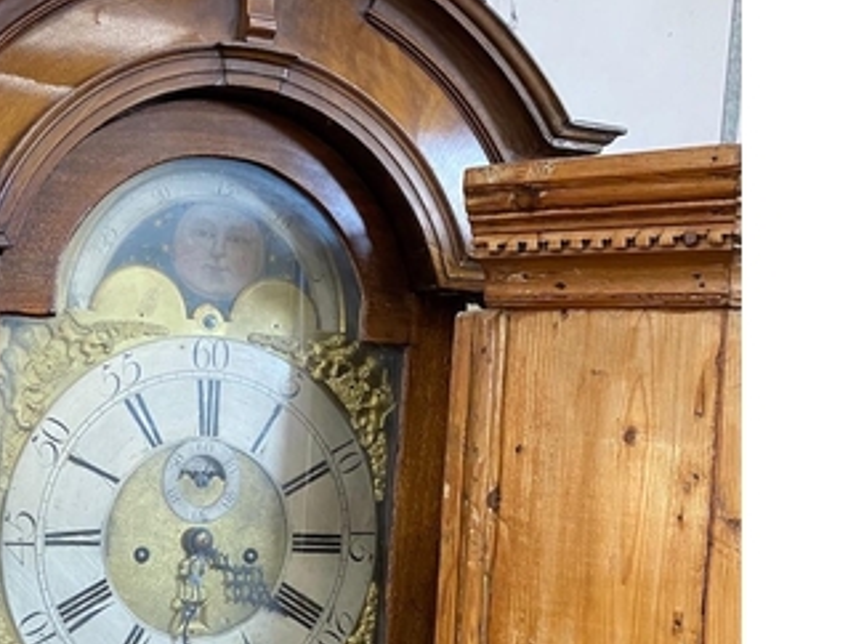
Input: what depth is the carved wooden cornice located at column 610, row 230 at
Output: 124.8 centimetres
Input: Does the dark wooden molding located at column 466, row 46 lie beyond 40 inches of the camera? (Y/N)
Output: Y
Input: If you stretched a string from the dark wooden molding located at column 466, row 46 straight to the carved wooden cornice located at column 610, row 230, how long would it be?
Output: 28.4 centimetres
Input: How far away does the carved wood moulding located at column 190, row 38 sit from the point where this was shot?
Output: 141.2 centimetres
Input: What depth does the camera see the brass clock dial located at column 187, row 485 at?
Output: 145.1 centimetres
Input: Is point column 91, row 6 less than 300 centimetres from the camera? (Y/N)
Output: Y
